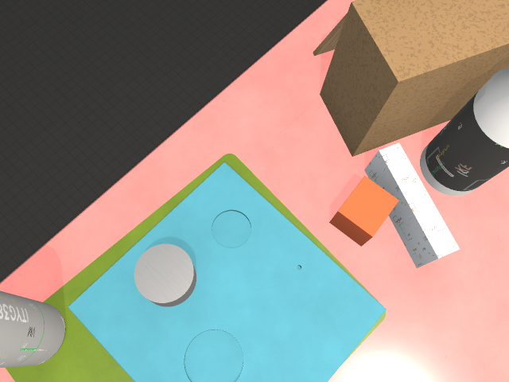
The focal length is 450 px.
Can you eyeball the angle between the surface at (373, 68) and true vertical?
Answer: 0°.
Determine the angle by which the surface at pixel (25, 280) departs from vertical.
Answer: 90°.
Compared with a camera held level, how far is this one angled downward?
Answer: 70°.
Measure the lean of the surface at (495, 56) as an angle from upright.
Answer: 0°.
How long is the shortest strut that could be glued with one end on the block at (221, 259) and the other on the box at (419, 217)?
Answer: 5.9 centimeters.
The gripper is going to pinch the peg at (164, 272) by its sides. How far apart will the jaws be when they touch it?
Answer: 4.8 centimeters.
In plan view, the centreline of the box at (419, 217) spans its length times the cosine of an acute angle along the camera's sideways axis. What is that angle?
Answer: 67°.
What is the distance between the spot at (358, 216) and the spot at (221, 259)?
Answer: 13.0 centimeters.
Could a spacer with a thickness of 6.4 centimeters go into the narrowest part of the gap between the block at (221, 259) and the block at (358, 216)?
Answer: No.
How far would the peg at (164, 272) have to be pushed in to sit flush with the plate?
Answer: 3.1 centimeters.
